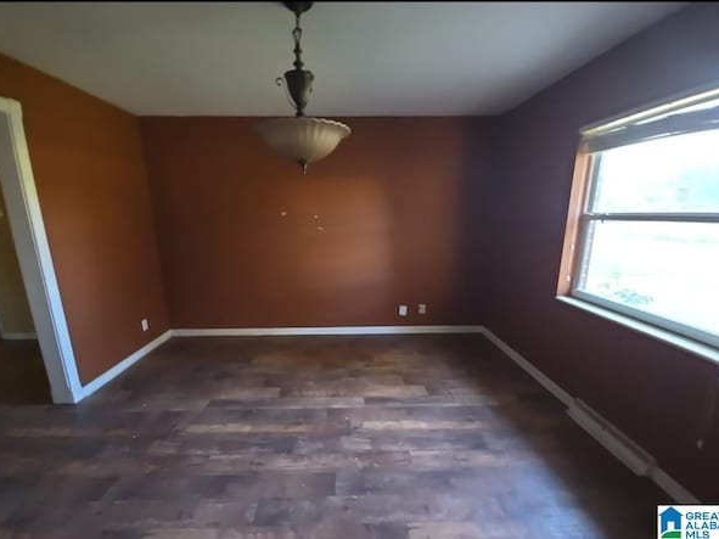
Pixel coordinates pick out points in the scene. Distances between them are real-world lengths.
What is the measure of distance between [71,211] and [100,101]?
1.05m

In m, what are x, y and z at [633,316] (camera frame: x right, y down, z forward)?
(1.67, 0.29, 2.06)

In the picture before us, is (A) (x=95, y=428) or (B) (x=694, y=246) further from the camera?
(A) (x=95, y=428)

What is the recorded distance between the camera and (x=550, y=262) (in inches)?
108

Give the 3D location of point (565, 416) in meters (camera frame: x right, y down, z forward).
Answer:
(1.43, 1.02, 2.34)

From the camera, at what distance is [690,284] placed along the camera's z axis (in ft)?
5.82

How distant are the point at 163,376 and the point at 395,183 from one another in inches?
115

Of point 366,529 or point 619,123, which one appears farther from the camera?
point 619,123

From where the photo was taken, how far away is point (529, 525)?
1.55m

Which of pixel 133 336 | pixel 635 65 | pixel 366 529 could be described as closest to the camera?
pixel 366 529

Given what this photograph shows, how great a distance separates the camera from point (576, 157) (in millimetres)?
2396

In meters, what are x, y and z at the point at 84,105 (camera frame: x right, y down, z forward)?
(-2.22, -1.32, 2.66)

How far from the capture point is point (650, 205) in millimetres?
1988

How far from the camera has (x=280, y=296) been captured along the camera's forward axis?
3793 mm

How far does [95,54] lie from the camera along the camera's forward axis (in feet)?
6.54

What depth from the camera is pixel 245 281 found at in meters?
3.74

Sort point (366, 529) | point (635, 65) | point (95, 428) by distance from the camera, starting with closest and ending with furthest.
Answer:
point (366, 529), point (635, 65), point (95, 428)

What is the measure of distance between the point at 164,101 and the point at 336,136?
2194 mm

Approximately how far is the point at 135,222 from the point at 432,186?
3068 mm

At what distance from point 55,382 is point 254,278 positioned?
184 centimetres

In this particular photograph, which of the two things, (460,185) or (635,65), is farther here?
(460,185)

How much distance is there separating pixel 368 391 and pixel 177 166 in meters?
2.98

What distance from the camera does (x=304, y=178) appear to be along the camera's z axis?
11.7 feet
